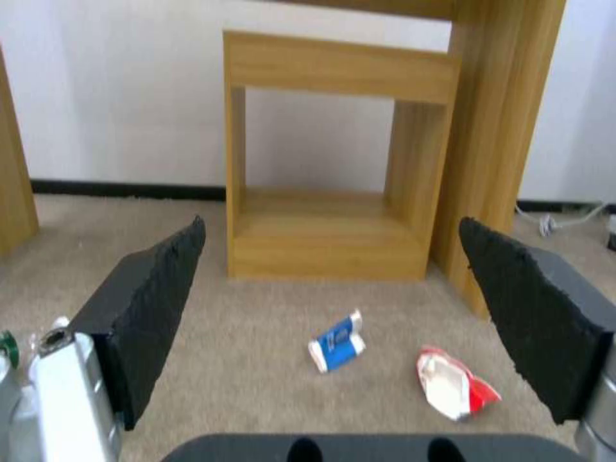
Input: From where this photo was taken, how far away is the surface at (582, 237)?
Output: 127.9 cm
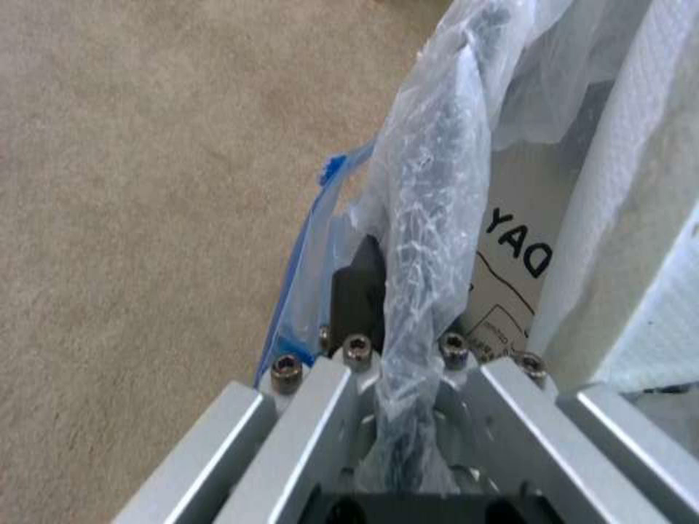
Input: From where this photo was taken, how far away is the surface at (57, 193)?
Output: 39.7 cm
